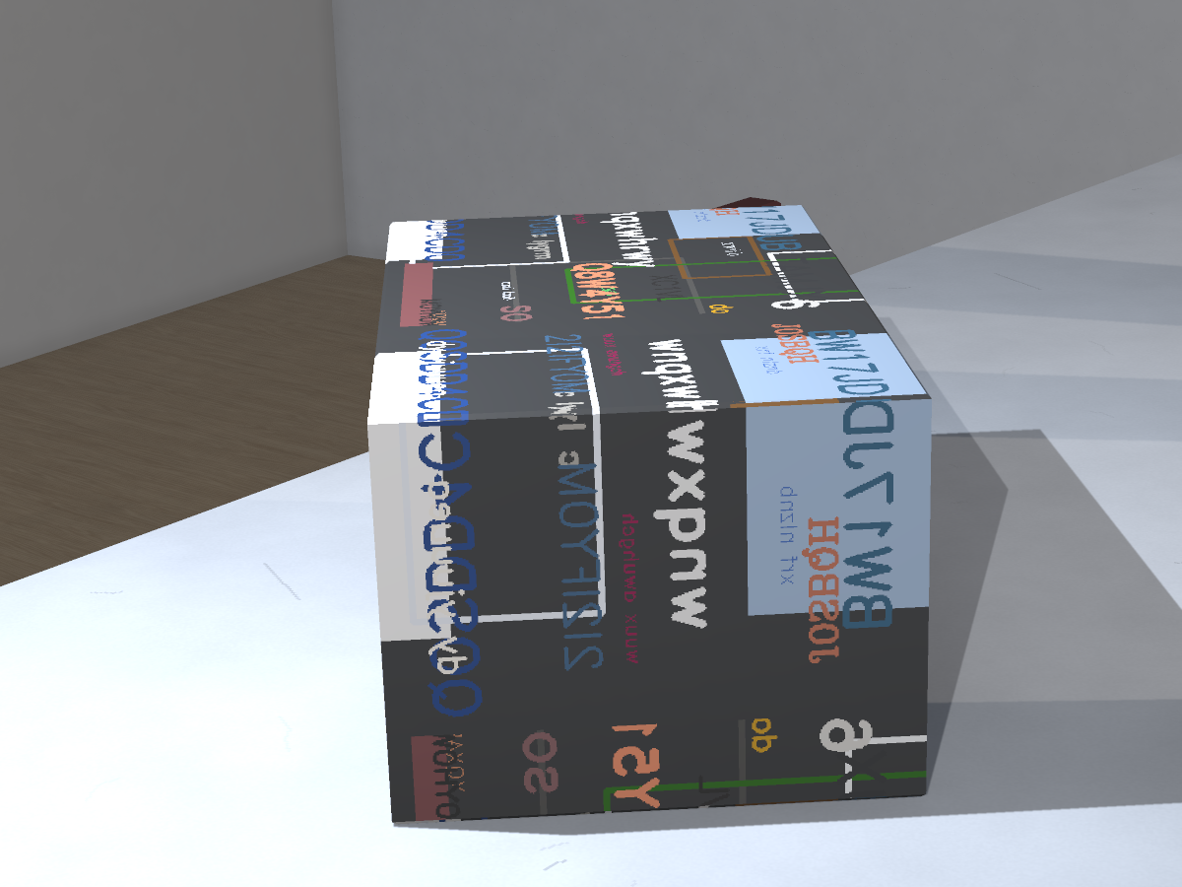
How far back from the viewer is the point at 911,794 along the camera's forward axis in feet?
1.370

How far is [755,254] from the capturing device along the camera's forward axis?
49.3 cm

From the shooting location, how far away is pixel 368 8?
4.551 meters

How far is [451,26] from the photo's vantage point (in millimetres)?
4451

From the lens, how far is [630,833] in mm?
409

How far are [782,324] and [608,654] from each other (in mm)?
75

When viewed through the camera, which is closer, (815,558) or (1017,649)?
(815,558)

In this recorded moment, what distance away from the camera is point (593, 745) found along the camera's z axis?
1.350ft

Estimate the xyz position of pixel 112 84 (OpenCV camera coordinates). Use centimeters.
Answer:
(-83.4, -62.6, 415.2)

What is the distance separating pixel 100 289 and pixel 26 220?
0.721 ft

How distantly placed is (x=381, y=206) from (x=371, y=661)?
423.1cm

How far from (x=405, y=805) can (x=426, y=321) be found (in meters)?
0.093

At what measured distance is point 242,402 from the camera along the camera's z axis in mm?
3795

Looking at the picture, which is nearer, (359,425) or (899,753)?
(899,753)

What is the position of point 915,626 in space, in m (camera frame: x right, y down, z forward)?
(0.056, 0.031, 0.408)

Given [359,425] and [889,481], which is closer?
[889,481]

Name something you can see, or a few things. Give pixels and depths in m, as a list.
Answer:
- box (644,518): 0.399 m

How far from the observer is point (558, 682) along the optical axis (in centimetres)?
40.7
